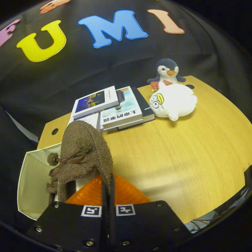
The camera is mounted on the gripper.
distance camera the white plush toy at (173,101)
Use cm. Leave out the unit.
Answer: 38.8
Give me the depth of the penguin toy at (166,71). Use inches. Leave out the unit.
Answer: 16.4
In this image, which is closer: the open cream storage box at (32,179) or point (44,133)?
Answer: open cream storage box at (32,179)
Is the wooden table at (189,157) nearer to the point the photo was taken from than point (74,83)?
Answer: Yes
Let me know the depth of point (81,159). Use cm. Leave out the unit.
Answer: 13.5
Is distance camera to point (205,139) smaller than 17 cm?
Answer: No
